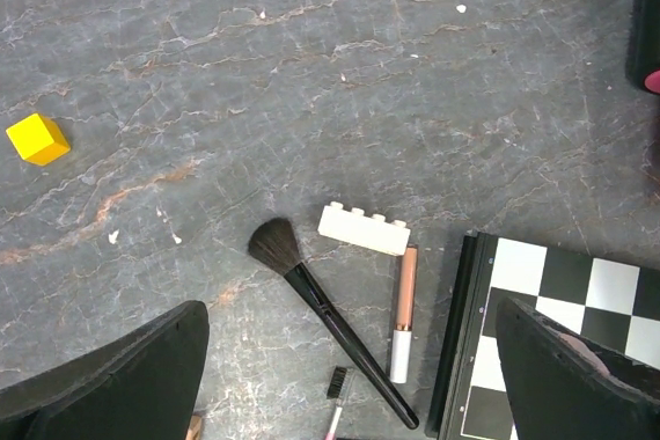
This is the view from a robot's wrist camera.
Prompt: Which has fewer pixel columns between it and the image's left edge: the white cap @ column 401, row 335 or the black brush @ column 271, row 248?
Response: the black brush

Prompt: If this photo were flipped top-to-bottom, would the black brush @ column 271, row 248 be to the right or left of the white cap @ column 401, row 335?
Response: left

